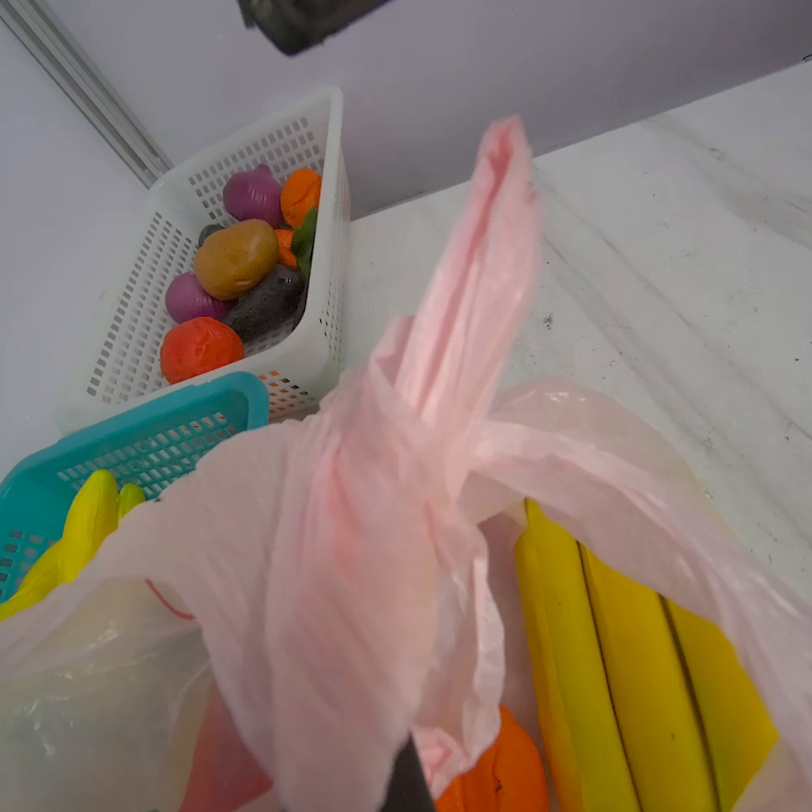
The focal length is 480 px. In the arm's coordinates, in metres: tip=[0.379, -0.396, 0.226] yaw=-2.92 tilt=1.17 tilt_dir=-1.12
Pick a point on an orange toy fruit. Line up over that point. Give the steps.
Orange toy fruit: at (498, 795)
Going straight down, the gripper lands at: (517, 747)
Gap right in the picture ~ -0.007 m
Gap up in the picture ~ -0.014 m
Picture right, in the arm's axes = (cos(yaw), sin(yaw)) = (cos(-2.92), sin(-2.92)) = (-0.976, -0.220)
Picture up, in the arm's axes = (-sin(yaw), cos(yaw)) = (0.220, -0.976)
Move = gap right * picture right + gap up * picture up = -0.007 * (-0.976, -0.220) + (-0.014) * (0.220, -0.976) = (0.004, 0.015) m
New position = tip + move = (0.379, -0.396) + (0.004, 0.015) = (0.383, -0.381) m
Distance to move = sqrt(0.004**2 + 0.015**2) = 0.016 m
Already lined up (within 0.02 m)? 0.016 < 0.02, so yes
